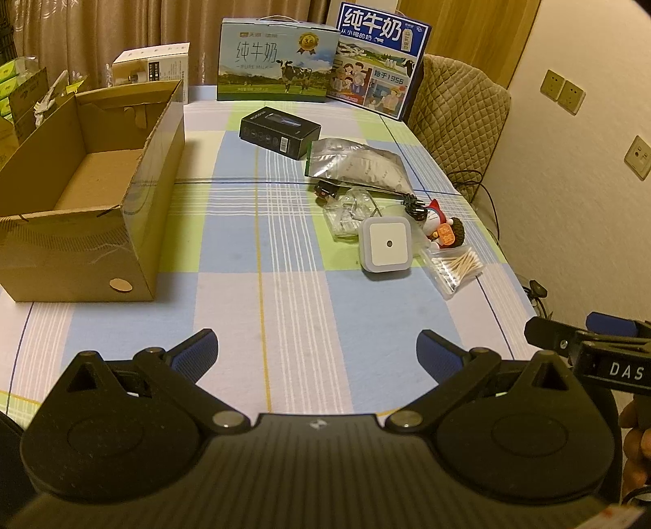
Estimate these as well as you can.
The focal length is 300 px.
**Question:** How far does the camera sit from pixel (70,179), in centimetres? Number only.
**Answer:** 38.1

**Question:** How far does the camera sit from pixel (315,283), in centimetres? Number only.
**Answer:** 34.9

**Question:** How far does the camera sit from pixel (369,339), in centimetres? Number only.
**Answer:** 31.2

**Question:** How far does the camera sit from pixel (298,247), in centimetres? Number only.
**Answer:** 38.2

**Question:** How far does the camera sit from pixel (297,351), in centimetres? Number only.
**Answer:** 28.9

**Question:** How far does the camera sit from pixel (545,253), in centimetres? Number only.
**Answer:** 78.0

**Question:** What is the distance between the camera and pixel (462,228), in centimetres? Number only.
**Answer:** 39.9

